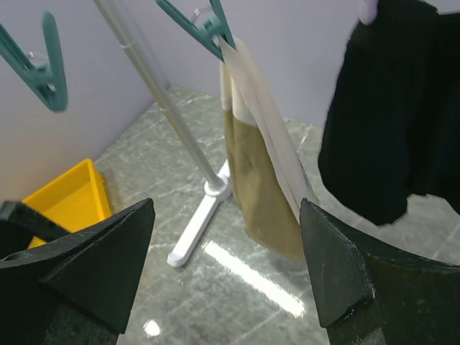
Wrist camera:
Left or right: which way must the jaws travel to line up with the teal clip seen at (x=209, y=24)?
Left
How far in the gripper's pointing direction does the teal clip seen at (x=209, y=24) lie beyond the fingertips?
0.087 m
